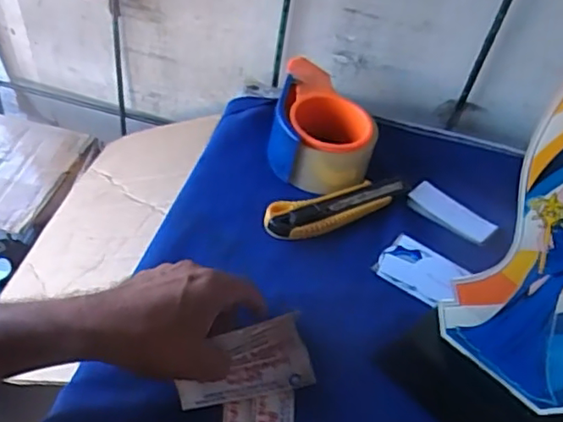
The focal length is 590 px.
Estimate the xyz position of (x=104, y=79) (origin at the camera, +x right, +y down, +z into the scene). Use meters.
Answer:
(-0.247, -0.182, 0.806)

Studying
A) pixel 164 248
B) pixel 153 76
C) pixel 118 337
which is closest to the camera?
pixel 118 337

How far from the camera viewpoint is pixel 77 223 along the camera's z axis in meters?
0.636

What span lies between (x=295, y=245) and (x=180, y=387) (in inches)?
6.71

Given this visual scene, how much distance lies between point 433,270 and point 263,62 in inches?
13.46

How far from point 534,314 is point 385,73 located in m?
0.378

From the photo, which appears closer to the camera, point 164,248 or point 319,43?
point 164,248

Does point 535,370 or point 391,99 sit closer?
point 535,370

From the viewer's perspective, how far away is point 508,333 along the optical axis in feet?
1.305

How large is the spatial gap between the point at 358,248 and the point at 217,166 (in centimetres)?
16.4

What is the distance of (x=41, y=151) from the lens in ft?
2.455

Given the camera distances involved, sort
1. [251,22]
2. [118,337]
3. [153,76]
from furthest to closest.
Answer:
[153,76] > [251,22] > [118,337]

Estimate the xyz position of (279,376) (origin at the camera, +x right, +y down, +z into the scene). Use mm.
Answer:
(-2, 124, 441)

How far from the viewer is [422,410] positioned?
43.0 centimetres

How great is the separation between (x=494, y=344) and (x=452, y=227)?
175 mm

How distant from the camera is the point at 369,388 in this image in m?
0.439

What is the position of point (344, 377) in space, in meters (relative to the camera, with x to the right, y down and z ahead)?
(0.045, 0.124, 0.444)

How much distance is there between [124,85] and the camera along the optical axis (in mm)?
805

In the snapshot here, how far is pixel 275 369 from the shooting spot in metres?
0.443

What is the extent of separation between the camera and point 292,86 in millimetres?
599

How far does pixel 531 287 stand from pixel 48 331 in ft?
0.961

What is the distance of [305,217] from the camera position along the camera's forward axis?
1.753 feet

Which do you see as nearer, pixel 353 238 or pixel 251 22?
pixel 353 238
